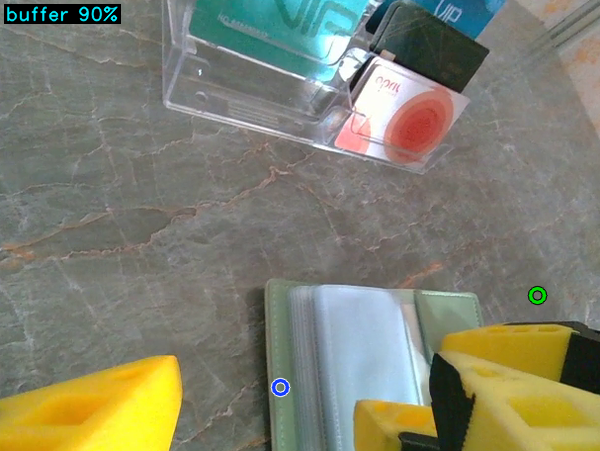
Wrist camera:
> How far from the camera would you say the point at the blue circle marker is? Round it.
17 cm
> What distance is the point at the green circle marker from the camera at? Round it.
33 cm
